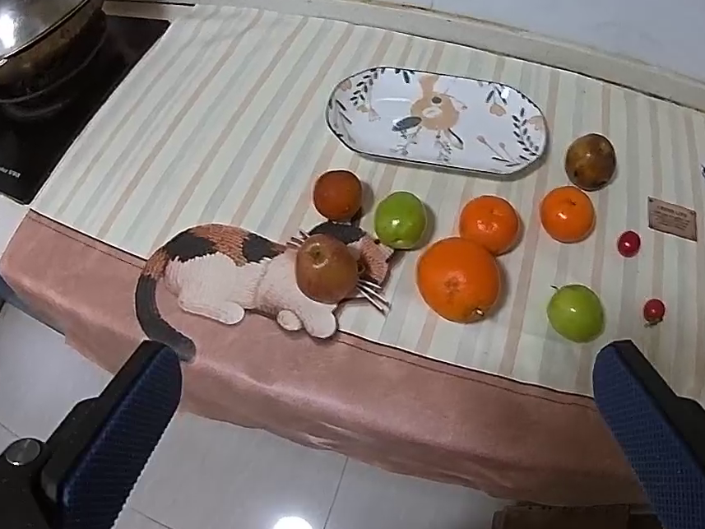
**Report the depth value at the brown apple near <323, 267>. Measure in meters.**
Around 0.473m.

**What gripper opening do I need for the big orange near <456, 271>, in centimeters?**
The big orange near <456, 271>: about 8.6cm.

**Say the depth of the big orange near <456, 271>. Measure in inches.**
18.7in, roughly.

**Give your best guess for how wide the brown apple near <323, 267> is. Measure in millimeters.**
Approximately 61mm.

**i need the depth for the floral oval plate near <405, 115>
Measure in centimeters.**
Roughly 64.1cm.

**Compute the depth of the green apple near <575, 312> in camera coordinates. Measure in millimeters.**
462mm or so.

